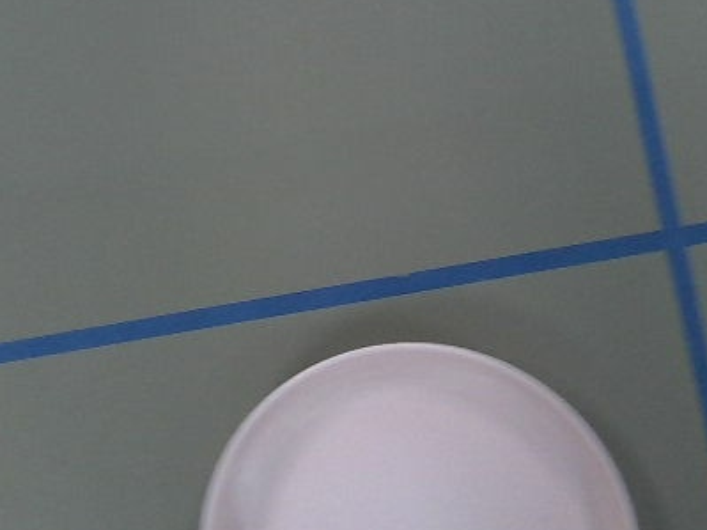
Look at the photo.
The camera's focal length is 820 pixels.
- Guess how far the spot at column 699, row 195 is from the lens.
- ~406 millimeters
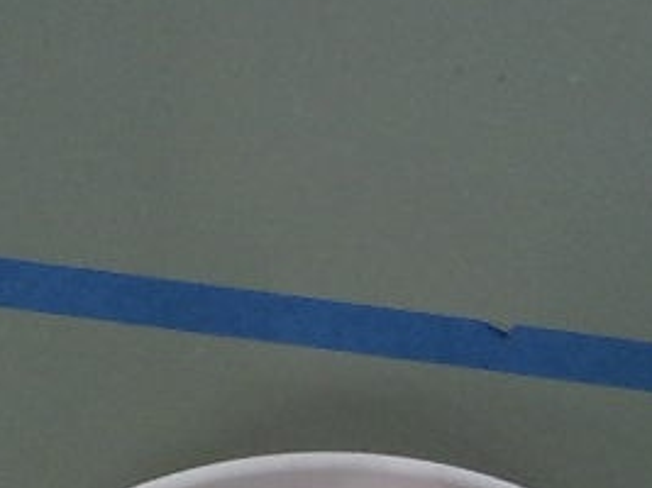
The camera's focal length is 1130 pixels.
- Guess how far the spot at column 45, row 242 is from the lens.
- ~229 millimeters
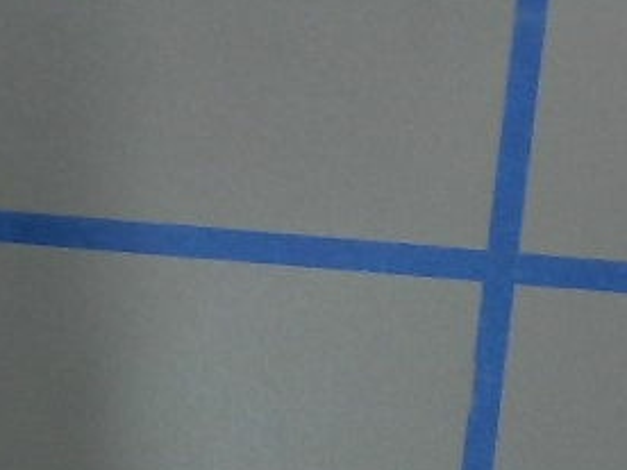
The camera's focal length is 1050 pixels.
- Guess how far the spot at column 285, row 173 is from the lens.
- ~325 millimeters
